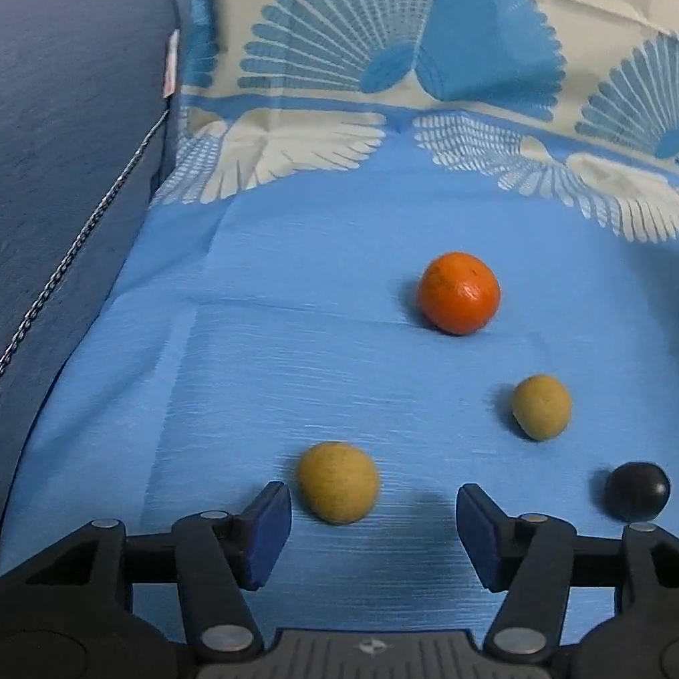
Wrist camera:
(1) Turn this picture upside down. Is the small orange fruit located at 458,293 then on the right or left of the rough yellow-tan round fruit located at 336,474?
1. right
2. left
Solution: 2.
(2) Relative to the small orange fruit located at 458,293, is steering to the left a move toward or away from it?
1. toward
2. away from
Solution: 2.
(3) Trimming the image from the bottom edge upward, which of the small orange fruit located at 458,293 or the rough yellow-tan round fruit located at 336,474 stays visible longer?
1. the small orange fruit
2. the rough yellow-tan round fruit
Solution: 1.
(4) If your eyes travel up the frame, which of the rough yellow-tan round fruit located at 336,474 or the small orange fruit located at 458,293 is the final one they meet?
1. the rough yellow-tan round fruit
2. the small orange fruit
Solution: 2.
